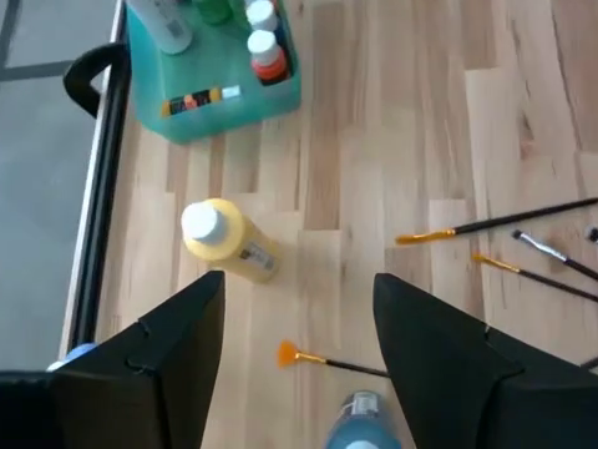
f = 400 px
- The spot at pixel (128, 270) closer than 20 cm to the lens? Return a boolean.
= false
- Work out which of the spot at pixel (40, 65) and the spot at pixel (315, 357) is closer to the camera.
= spot at pixel (315, 357)
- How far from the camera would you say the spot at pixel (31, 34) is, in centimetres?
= 175
